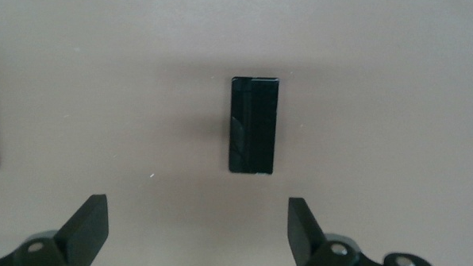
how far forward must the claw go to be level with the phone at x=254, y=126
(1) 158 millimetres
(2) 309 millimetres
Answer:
2
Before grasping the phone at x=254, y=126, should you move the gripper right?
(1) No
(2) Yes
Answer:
2
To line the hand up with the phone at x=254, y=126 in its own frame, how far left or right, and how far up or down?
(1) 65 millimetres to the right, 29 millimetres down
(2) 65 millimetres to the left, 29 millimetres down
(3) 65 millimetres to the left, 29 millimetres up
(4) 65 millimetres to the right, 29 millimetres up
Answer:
1
